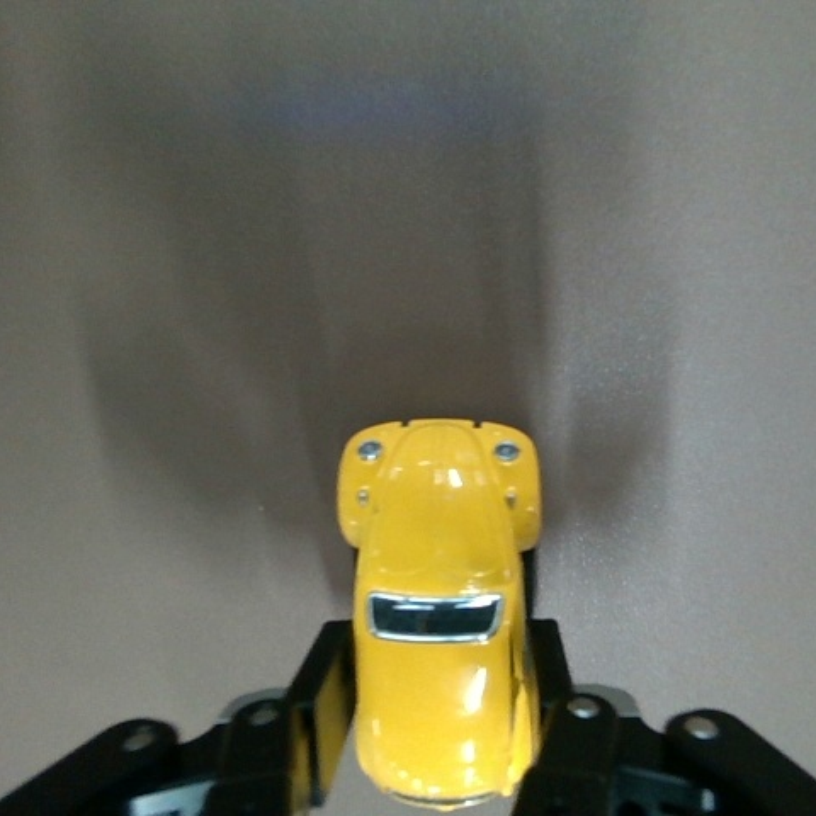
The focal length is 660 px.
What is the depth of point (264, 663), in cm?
17.2
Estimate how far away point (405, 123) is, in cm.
14.0
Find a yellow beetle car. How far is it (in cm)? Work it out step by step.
Location: (439, 493)
Opposite edges: (354, 614), (526, 614)
Span in pixels = 526 - 354 = 172 px
Actual span ≈ 3.6 cm
Depth = focal length × actual span / span in pixels = 660 × 3.6 / 172 = 13.8 cm
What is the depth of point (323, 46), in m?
0.136
